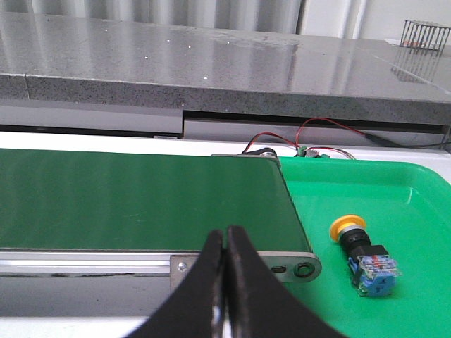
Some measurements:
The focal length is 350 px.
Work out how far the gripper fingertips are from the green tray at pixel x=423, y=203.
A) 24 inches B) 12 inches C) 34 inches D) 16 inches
D
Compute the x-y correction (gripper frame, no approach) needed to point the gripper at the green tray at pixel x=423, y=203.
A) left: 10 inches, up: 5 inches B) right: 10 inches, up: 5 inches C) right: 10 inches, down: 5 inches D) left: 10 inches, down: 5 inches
C
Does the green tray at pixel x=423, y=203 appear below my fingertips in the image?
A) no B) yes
A
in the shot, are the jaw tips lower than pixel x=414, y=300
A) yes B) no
B
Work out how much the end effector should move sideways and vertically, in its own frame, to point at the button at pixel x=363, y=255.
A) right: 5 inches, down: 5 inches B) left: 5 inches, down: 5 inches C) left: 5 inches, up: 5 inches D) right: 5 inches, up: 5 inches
A
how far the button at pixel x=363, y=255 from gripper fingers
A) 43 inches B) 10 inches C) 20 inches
B
